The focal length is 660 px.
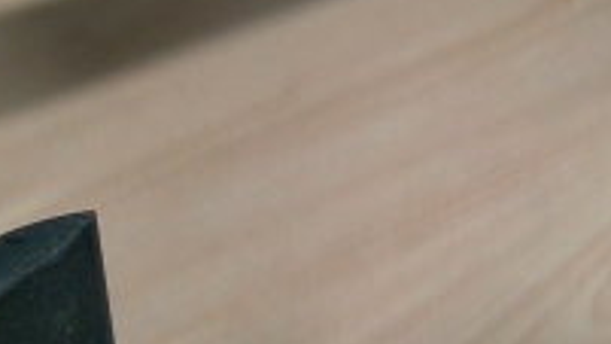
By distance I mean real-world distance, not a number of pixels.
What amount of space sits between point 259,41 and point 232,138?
0.087 m

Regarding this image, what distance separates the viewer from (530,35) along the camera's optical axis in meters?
0.360

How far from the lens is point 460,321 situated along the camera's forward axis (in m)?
0.228

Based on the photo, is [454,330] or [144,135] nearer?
[454,330]

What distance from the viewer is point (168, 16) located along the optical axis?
41.3 centimetres

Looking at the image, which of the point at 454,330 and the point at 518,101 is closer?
the point at 454,330

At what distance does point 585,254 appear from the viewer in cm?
24.4

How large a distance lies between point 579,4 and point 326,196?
8.32 inches

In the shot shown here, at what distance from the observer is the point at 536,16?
1.227 feet

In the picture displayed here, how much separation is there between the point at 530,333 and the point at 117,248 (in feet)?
0.538

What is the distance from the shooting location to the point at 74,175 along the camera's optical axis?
310 millimetres

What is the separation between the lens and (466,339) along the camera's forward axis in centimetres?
22.2

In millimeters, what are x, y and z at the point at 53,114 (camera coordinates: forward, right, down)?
(345, -126, -29)

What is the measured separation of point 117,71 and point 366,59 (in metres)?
0.136

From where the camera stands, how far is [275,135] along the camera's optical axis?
317 millimetres

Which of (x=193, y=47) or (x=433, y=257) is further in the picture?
(x=193, y=47)

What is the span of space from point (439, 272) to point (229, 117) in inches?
5.46

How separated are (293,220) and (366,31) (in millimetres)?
151

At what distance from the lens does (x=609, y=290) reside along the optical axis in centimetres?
23.0

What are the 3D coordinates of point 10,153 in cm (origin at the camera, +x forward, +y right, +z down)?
(32.2, -13.7, -0.8)

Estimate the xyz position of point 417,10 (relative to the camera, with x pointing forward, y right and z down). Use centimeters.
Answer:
(39.2, 6.7, -9.6)
